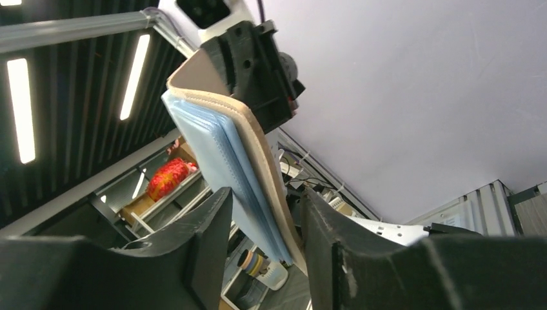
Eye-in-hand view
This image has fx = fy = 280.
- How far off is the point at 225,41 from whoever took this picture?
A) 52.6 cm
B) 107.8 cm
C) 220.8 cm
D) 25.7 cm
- D
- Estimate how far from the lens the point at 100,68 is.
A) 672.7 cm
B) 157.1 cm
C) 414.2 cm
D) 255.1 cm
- D
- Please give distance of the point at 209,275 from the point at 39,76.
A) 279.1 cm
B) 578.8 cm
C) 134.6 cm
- A
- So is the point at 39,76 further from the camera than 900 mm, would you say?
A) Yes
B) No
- A
